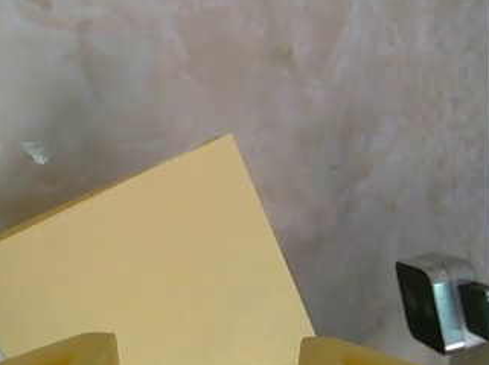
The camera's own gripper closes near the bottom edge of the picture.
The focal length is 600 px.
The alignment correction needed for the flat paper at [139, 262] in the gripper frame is 20 mm to the left and 33 mm down.
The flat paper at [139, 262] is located 79 mm from the end effector's fingertips.
